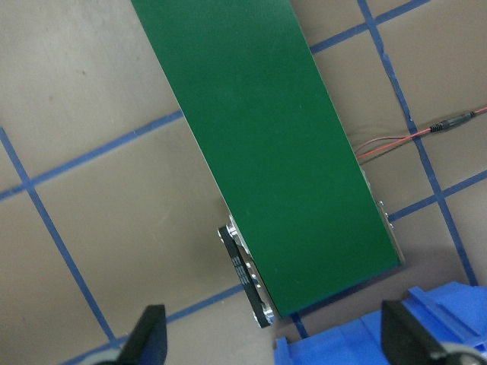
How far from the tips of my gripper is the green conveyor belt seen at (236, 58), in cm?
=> 28 cm from the fingertips.
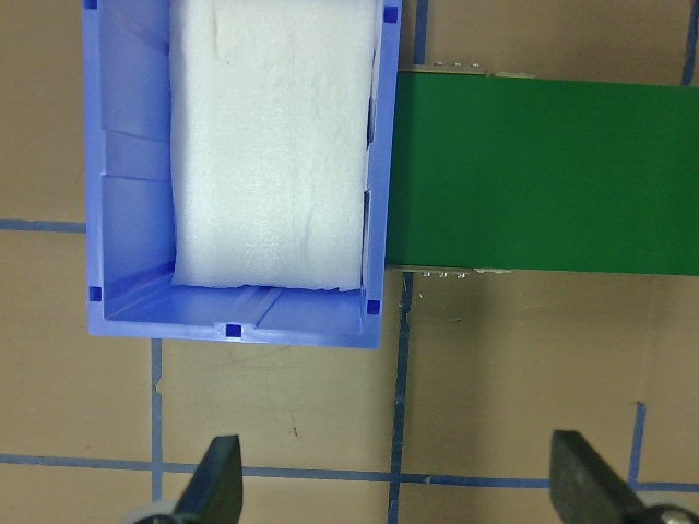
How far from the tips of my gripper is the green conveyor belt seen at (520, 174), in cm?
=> 30 cm from the fingertips.
